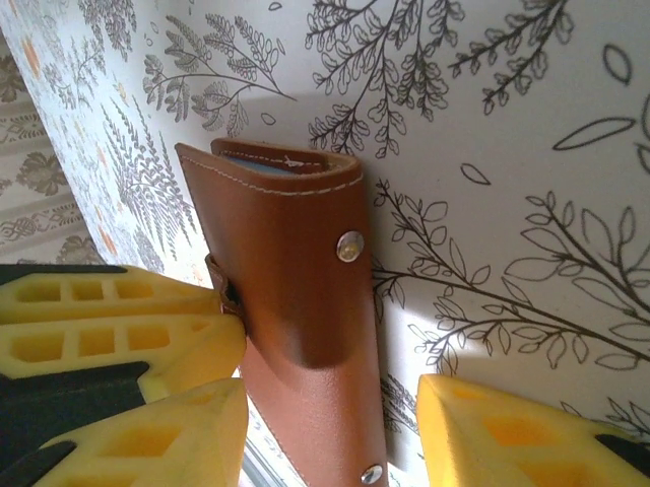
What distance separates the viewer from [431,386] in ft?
0.27

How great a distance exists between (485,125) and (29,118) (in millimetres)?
713

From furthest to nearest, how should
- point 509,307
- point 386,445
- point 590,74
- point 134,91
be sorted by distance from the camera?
point 134,91, point 386,445, point 509,307, point 590,74

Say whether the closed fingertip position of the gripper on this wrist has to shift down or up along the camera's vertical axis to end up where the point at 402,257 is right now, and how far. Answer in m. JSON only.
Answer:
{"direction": "up", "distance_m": 0.033}

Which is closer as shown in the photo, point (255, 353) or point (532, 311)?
point (532, 311)

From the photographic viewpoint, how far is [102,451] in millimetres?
61

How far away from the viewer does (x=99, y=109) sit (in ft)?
0.82

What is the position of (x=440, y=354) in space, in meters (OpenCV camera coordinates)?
(0.025, 0.025, 0.089)

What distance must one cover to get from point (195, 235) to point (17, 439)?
0.409ft

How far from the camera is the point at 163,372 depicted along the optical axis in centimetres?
9.2

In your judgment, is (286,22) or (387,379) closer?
(286,22)

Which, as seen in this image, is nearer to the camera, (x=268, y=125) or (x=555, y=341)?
(x=555, y=341)

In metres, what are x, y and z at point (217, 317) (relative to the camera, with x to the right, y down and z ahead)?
(-0.033, 0.022, 0.120)

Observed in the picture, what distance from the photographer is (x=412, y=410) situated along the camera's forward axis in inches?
4.22

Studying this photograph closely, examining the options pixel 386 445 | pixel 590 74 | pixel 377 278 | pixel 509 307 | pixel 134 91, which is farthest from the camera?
pixel 134 91

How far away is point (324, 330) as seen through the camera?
8.9 centimetres

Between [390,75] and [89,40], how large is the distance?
208 mm

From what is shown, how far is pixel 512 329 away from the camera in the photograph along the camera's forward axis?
72mm

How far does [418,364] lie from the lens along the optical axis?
9.7 cm

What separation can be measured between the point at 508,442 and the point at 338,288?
4.3 cm

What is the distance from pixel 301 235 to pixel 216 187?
3.3cm

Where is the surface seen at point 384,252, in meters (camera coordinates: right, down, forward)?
(0.013, 0.002, 0.091)

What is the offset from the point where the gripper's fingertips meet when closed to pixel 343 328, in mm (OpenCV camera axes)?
(2, -16, -4)

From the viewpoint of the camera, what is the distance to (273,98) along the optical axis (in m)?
0.10

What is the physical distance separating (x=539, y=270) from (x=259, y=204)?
5.2 centimetres

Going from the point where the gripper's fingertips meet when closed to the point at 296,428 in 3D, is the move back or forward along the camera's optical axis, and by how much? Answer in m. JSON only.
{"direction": "forward", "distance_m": 0.029}

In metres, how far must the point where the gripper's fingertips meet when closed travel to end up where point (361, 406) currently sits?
0.01
